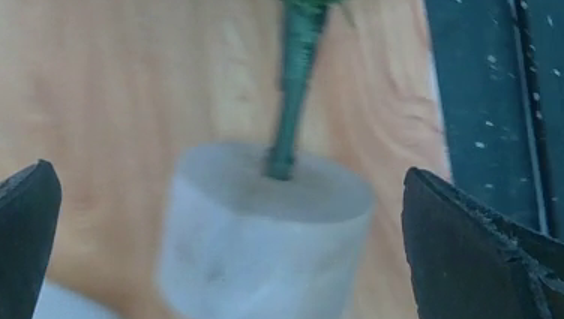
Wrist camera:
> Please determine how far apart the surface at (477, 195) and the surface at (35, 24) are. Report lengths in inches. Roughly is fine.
8 in.
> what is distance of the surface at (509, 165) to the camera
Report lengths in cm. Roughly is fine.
28 cm.
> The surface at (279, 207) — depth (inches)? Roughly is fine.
9 in.
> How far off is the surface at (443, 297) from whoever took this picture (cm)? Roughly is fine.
13 cm.
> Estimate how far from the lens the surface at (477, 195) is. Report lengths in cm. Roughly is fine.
28 cm.
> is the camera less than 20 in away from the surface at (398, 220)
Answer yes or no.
Yes.
